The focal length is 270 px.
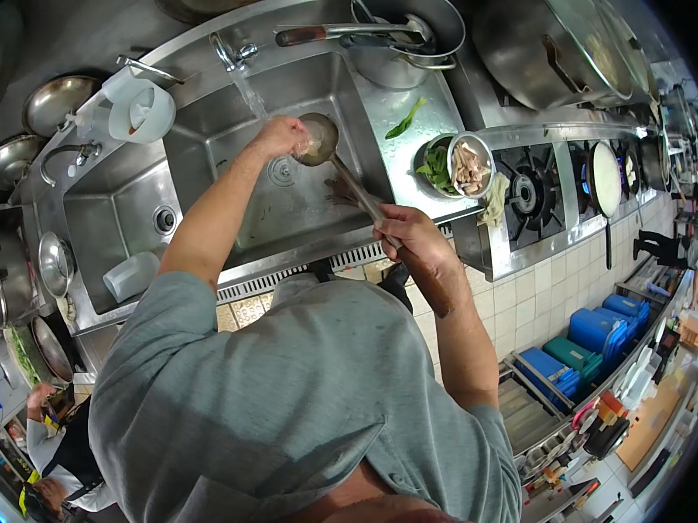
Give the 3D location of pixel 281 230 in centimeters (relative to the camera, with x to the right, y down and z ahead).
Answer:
(-24.1, -11.0, 93.3)

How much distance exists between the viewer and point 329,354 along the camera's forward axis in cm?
26.1

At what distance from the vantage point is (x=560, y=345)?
6.310 ft

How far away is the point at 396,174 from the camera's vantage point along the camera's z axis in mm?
607

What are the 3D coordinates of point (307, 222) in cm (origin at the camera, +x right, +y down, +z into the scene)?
(-14.3, -13.2, 90.6)

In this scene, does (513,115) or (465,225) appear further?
(465,225)

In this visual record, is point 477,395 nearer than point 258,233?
Yes

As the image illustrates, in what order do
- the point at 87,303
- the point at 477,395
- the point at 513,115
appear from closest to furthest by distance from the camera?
1. the point at 477,395
2. the point at 513,115
3. the point at 87,303

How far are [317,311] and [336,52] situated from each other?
627 mm

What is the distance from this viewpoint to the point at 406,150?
599 millimetres

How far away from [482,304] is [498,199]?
1.42 m

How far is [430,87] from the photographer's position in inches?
22.53

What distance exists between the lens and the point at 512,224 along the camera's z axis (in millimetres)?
707

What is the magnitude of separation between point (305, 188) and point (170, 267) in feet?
2.22

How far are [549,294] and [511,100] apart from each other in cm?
207.6

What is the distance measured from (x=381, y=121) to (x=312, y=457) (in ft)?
2.12

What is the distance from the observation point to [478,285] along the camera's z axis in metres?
1.82

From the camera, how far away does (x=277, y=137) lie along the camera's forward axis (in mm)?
473

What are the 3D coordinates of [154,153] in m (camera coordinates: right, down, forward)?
(-0.732, -0.419, 0.762)

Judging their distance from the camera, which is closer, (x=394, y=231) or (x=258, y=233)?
(x=394, y=231)

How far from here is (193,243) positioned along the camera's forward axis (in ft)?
1.10

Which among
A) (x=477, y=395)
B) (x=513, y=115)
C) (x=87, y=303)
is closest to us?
(x=477, y=395)

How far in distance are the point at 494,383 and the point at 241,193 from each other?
1.751 ft
